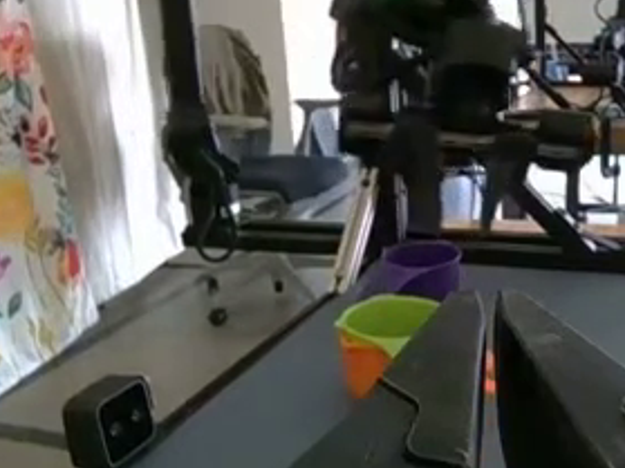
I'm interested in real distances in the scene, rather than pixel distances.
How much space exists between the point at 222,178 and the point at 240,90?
279.4 cm

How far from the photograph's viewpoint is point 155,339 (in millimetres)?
3372

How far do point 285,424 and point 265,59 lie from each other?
3.520 metres

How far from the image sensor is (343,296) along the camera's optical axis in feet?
2.533

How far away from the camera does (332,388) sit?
0.561 m

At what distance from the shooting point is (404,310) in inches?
22.79

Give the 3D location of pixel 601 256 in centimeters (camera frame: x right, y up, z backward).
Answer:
(31.6, -2.5, -76.0)

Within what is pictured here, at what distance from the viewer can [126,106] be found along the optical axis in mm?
3615

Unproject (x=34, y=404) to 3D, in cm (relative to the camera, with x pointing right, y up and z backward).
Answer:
(-101.2, -63.1, -293.2)

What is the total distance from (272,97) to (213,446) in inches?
138.03

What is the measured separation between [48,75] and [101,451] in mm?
2961

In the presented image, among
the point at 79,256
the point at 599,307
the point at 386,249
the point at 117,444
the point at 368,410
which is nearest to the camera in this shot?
the point at 368,410

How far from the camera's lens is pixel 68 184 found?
331.0 cm

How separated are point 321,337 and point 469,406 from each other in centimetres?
59.6

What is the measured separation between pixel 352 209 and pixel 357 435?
81.1 cm

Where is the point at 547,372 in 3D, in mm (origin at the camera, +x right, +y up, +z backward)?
(25, -15, -74)

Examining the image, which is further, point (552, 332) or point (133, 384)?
point (133, 384)

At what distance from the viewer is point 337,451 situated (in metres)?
0.063

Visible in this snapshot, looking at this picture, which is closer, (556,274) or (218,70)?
(556,274)

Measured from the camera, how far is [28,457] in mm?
2633

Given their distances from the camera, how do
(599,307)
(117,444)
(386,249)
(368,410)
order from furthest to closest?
1. (386,249)
2. (599,307)
3. (117,444)
4. (368,410)

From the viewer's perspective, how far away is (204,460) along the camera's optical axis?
0.491 metres
